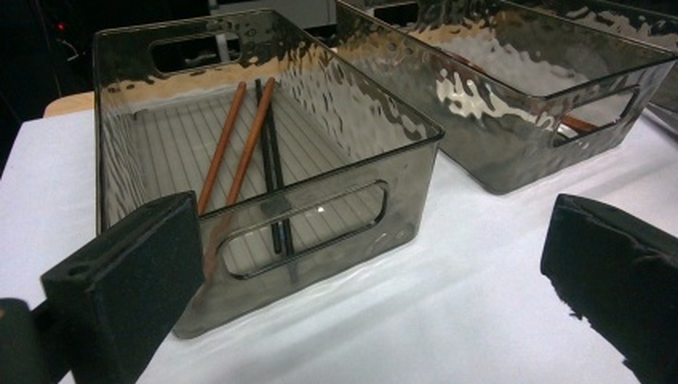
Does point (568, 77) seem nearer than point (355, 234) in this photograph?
No

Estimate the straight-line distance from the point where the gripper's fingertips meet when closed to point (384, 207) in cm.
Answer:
7.1

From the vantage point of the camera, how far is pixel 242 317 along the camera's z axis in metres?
0.180

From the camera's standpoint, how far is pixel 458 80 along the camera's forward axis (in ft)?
0.793

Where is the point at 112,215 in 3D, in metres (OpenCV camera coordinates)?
(-0.092, 0.009, 0.140)

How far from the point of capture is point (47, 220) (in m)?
0.234

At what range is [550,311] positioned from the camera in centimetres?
18.3

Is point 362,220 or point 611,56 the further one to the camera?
point 611,56

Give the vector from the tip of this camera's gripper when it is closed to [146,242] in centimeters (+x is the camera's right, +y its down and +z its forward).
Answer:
(-4.5, 0.2, -5.0)

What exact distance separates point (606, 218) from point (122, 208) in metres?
0.178

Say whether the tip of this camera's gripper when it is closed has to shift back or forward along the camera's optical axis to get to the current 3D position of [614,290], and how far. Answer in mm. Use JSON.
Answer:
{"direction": "back", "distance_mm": 49}

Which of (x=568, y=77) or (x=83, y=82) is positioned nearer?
(x=568, y=77)

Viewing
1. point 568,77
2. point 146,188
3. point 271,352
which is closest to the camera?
point 271,352

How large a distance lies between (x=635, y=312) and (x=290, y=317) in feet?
0.492

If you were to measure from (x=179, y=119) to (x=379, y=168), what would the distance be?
0.242 m

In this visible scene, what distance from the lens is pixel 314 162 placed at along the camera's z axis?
0.902ft

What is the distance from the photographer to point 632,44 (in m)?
0.270

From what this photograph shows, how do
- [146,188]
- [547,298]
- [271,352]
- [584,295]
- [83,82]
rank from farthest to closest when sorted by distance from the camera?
[83,82]
[146,188]
[547,298]
[271,352]
[584,295]

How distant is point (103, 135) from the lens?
0.173 meters

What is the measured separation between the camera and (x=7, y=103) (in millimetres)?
1045

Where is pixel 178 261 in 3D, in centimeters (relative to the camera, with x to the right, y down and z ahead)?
(-3.5, 1.5, 7.4)

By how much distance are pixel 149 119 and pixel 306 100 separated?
14.9 cm

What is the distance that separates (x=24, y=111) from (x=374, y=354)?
139.0cm

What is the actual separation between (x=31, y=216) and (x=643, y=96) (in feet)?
1.466

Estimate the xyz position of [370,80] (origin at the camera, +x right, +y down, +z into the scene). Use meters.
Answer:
(0.020, -0.071, 0.219)

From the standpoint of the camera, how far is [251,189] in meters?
0.252

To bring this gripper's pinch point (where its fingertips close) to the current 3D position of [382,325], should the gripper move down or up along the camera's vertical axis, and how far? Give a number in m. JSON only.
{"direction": "down", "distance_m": 0.061}
